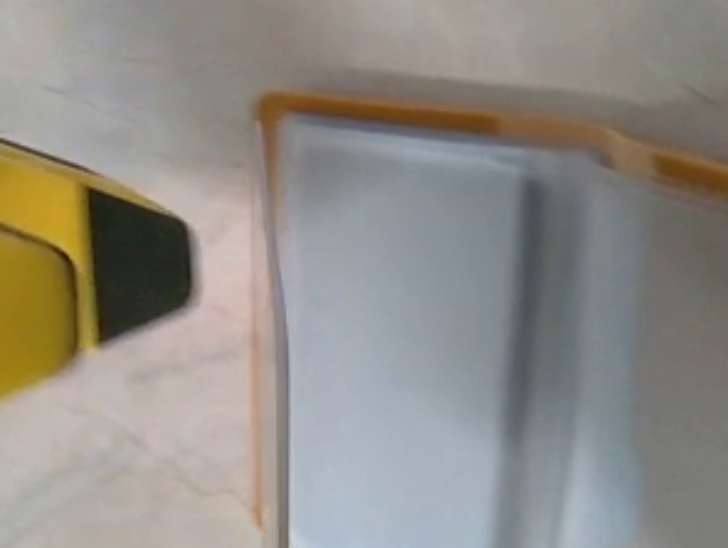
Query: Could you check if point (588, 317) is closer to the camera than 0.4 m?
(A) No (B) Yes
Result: (B) Yes
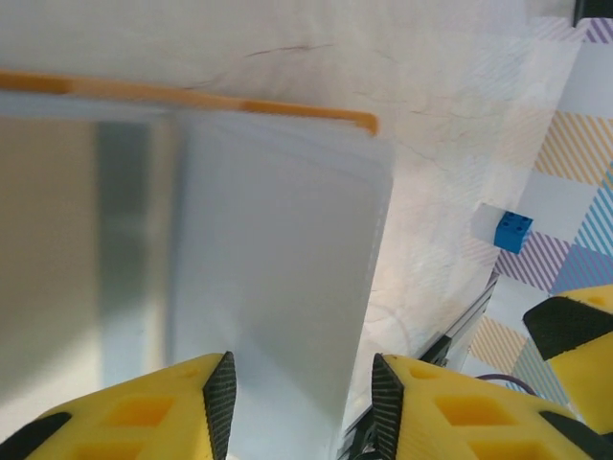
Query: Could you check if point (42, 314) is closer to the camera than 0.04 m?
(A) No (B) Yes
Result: (A) No
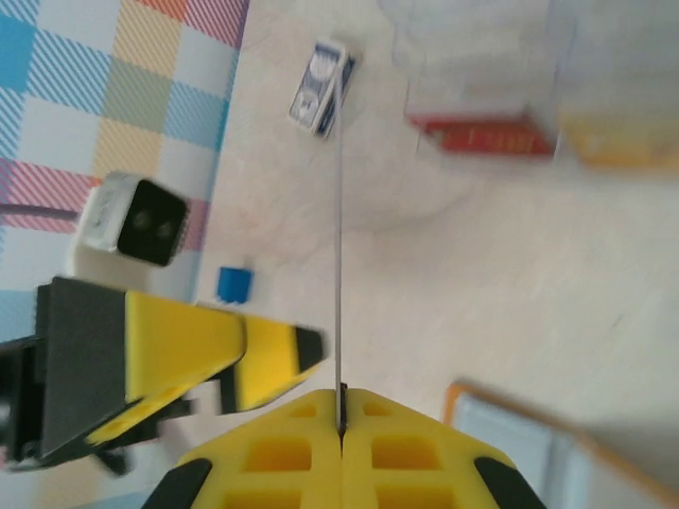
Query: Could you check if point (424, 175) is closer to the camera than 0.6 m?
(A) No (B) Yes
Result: (B) Yes
